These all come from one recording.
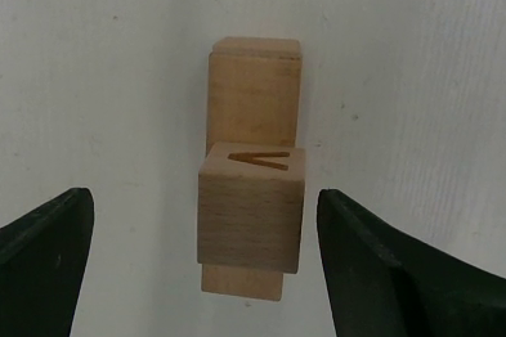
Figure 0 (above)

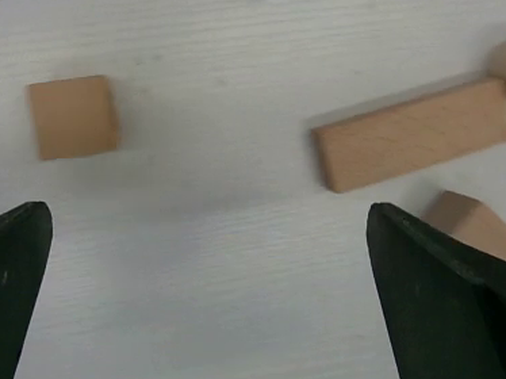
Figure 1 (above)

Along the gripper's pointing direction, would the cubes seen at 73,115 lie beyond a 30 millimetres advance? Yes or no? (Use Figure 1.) yes
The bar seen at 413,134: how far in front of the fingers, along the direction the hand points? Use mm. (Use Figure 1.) About 94 millimetres along the axis.
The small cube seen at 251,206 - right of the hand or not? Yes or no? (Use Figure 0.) yes
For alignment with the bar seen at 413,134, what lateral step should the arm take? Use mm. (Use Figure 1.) Maybe 95 millimetres to the right.
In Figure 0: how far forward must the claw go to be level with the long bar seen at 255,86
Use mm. About 39 millimetres, forward only.
